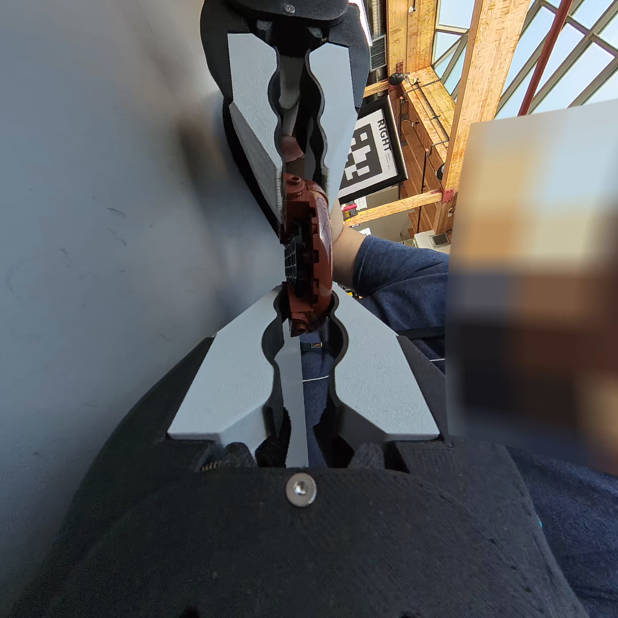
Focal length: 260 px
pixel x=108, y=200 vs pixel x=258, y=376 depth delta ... 0.031m
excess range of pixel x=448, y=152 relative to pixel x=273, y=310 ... 4.682m
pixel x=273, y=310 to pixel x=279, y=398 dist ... 0.041m
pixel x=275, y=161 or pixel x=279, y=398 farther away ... pixel x=275, y=161
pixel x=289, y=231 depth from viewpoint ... 0.118m
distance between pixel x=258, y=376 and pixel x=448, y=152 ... 6.117m
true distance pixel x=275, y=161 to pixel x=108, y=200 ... 0.076m
